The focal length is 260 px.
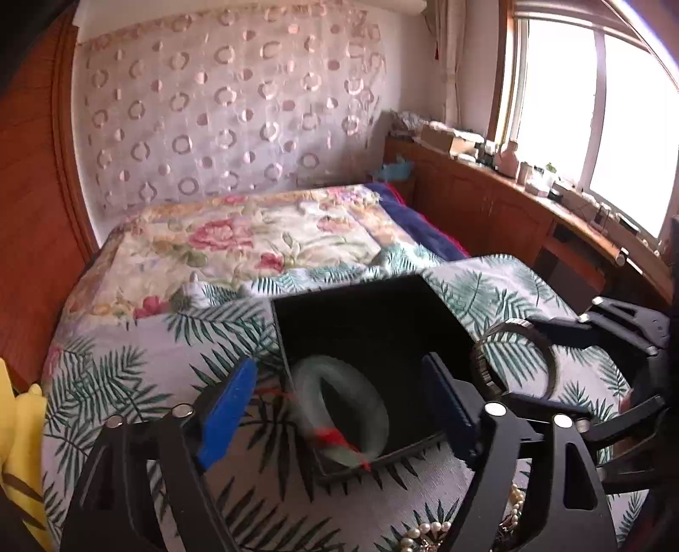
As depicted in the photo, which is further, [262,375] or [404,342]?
[404,342]

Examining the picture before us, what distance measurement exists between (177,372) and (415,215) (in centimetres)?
114.9

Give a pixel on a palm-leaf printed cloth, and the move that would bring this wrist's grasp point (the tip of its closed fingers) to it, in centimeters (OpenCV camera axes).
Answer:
(140, 353), offset (-19.1, 2.7, 6.2)

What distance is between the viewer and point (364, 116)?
5.662ft

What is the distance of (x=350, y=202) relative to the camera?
121.1 centimetres

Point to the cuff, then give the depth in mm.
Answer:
[516,357], 223 mm

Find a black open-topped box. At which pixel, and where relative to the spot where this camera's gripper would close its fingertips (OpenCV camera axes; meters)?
(374,340), offset (0.030, 0.009, 0.089)

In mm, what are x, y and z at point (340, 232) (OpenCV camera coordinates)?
(5, -216, 976)

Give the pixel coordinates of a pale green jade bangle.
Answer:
(340, 408)

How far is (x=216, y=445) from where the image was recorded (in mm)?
66

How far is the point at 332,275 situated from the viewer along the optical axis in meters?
0.731

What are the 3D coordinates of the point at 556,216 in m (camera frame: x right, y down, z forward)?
(1.011, -0.337, 0.870)

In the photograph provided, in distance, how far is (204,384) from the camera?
7.21 inches

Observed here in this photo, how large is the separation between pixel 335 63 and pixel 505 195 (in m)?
1.480

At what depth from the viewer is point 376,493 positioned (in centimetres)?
13.2

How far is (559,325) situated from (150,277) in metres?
0.927

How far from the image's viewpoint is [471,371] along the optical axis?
161mm

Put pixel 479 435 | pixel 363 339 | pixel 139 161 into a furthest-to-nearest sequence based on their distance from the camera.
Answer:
pixel 139 161 → pixel 363 339 → pixel 479 435

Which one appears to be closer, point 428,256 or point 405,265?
point 405,265

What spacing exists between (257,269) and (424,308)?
2.079 ft

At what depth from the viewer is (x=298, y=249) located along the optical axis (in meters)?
0.859
